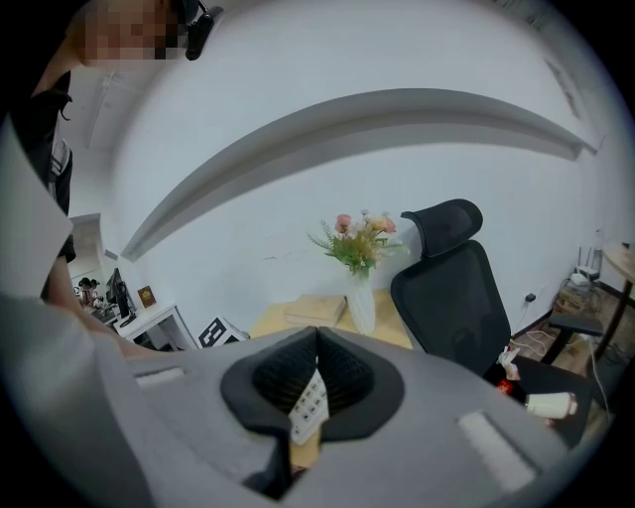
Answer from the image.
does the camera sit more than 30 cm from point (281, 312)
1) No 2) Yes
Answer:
2
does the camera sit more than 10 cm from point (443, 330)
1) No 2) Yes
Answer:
2
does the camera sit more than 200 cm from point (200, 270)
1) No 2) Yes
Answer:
1
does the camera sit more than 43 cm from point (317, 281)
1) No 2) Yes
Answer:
2
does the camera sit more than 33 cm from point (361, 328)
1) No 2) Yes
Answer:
2
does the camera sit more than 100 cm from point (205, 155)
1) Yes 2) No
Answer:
2
